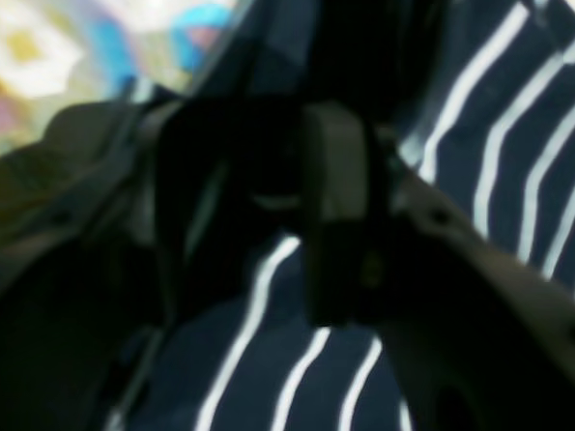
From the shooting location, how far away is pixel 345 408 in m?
0.16

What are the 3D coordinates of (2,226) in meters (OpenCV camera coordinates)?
(-0.060, 0.002, 0.107)

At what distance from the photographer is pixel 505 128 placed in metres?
0.16

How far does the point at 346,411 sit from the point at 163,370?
60 millimetres

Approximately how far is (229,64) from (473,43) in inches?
2.79

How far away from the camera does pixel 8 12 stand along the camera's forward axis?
0.10 meters

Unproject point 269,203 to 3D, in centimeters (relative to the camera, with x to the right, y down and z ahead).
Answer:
(-0.5, -0.3, 12.6)

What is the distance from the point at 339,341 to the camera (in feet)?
0.49

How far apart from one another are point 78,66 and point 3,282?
5.3 cm

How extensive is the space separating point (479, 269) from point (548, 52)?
0.11 meters

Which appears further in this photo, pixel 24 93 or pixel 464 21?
pixel 464 21

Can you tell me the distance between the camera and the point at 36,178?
108 millimetres

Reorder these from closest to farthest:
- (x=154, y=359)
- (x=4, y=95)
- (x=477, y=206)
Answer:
(x=4, y=95) < (x=154, y=359) < (x=477, y=206)

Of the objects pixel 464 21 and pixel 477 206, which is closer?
pixel 464 21

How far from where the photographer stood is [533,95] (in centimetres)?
16.0

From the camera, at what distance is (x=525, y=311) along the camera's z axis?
0.224ft

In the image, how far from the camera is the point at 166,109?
111 mm

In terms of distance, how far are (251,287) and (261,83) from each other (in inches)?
1.98

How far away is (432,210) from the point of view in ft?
0.28

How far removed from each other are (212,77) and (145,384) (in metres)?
0.07

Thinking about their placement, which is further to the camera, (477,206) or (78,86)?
(477,206)

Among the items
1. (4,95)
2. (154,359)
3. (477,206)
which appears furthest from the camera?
(477,206)

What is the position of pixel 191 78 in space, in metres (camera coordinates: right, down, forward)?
(-0.021, -0.030, 0.114)
